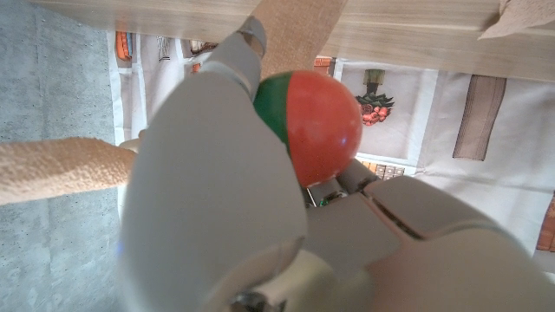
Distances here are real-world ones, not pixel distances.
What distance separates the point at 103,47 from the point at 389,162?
1.06 metres

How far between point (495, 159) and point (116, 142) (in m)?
1.18

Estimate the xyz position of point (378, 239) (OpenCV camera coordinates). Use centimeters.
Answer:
(2.8, 2.0, 5.2)

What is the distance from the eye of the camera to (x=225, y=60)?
0.08m

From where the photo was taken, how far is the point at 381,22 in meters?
0.27

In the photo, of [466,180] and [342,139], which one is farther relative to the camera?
[466,180]

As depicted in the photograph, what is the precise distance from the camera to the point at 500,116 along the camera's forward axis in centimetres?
35.8

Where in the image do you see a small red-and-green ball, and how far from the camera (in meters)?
[314,121], 0.089 meters

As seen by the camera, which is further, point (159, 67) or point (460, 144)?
point (159, 67)

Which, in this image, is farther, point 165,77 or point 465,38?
point 165,77

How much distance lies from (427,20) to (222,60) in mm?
299

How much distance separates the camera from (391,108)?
0.42 metres

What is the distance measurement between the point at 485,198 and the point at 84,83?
123.2cm

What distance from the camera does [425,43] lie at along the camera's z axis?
298 mm

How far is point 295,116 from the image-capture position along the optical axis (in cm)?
8.8

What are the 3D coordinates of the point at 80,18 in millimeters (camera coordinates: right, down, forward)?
(-626, -424, 626)

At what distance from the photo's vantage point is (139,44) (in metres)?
0.67

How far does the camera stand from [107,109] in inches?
32.08
